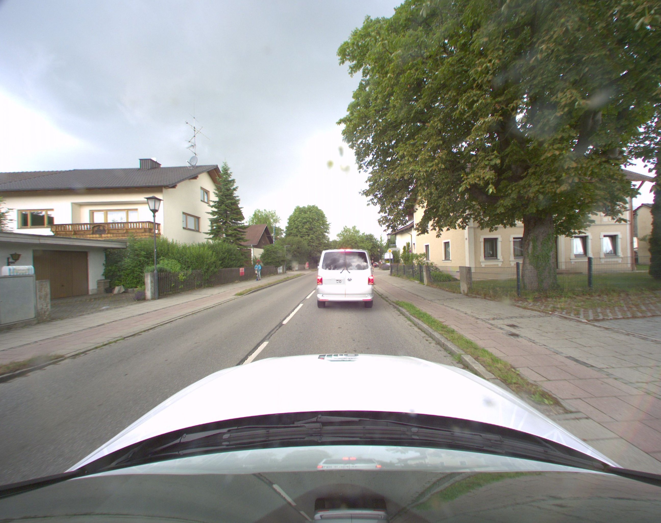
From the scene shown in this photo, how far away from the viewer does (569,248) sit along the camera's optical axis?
16.2 metres

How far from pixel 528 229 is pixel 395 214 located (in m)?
4.37

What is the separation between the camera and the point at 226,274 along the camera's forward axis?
16828 millimetres

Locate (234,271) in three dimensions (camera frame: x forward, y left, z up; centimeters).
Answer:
(1812, 735, -81)

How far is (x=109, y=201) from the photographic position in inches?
680

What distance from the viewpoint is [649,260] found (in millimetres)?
10497

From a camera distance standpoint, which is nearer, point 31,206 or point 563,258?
point 563,258

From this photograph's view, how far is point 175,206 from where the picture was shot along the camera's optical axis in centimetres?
1858

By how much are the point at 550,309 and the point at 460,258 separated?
11421 mm

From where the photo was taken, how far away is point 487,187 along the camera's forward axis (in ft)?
17.4

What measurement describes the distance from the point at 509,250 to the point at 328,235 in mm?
46111

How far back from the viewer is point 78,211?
58.4 ft

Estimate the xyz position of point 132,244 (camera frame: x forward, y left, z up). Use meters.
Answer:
(14.09, 11.55, 0.88)

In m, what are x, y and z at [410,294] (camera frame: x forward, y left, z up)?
(10.83, -3.29, -1.50)

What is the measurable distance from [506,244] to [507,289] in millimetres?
9363

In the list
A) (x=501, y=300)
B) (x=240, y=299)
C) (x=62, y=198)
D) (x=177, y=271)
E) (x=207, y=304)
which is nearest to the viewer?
(x=501, y=300)

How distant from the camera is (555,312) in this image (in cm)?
583

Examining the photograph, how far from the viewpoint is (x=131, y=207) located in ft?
58.6

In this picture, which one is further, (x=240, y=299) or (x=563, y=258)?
(x=563, y=258)

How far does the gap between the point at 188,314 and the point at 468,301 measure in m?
8.83

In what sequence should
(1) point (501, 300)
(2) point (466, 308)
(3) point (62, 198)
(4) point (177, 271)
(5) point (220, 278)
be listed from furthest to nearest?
(3) point (62, 198)
(5) point (220, 278)
(4) point (177, 271)
(1) point (501, 300)
(2) point (466, 308)

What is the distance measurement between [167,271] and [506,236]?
63.7 feet
